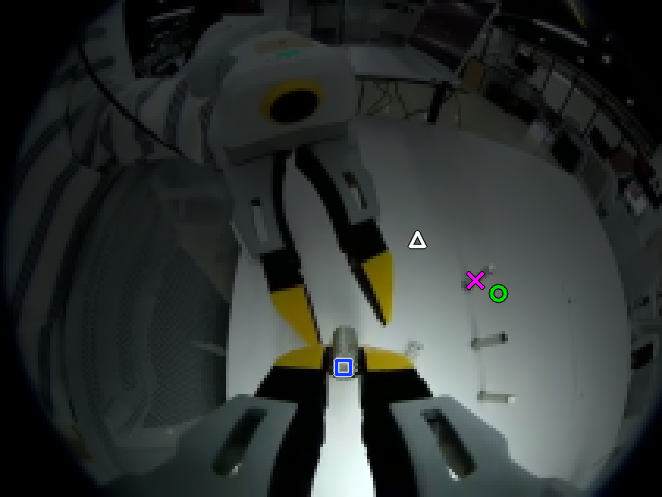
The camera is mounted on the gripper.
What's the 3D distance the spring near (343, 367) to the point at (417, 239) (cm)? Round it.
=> approx. 23 centimeters
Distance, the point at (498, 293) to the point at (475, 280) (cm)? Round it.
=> approx. 7 centimeters
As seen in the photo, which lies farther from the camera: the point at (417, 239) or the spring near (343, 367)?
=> the point at (417, 239)
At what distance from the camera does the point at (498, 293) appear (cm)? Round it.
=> approx. 26 centimeters
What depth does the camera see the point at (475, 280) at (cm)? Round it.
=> approx. 24 centimeters
